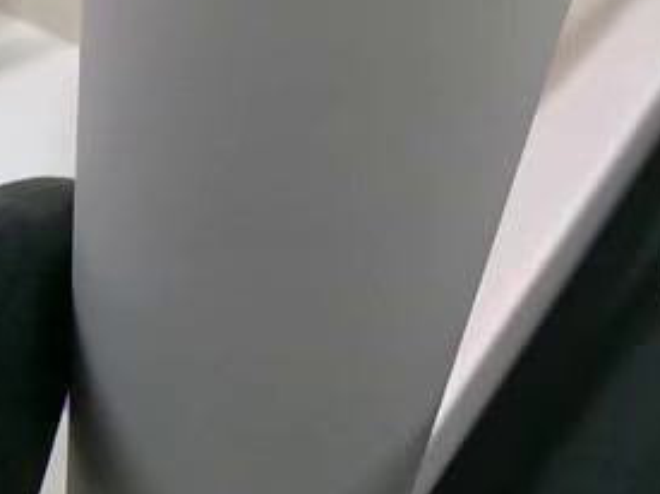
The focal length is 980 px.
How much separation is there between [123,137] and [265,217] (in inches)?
0.46

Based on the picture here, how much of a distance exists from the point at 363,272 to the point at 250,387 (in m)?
0.013

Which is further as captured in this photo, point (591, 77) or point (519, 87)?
point (591, 77)

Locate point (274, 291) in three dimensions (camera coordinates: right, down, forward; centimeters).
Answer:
(-0.4, 0.3, 7.1)

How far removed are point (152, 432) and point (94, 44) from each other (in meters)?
0.031

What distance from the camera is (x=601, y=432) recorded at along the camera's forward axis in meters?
0.227

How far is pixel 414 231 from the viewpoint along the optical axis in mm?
71

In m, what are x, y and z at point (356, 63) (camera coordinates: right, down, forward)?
(0.002, -0.012, 0.062)

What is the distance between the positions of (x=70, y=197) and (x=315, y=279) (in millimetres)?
28

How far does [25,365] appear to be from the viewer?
0.074 m

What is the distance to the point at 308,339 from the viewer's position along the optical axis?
73 mm

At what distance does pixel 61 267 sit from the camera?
79mm

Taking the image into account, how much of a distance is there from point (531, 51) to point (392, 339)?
24 millimetres

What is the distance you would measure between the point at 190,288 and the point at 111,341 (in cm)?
1.0

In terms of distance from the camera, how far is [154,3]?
0.063m

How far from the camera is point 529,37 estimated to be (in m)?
0.068

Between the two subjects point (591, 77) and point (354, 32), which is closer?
point (354, 32)

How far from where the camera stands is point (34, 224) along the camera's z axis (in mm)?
80

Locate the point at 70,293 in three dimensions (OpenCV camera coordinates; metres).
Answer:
(-0.021, 0.004, 0.081)

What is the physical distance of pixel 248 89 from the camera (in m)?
0.063
